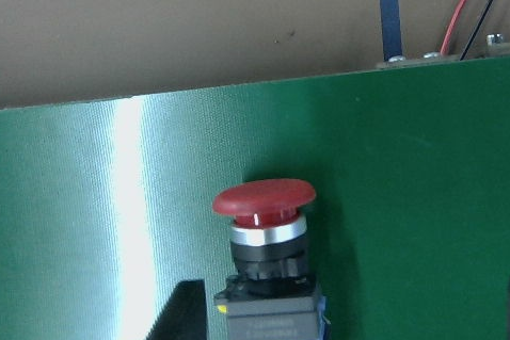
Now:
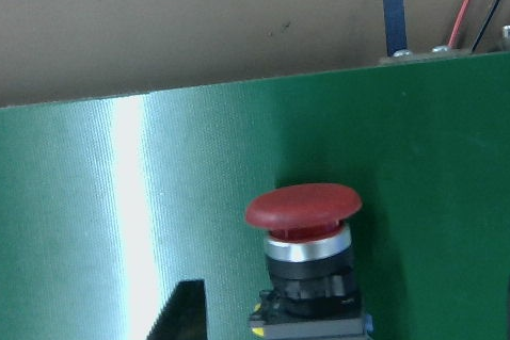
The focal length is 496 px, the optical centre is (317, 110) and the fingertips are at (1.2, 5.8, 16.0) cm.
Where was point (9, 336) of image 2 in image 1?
[1, 318]
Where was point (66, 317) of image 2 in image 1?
[54, 299]
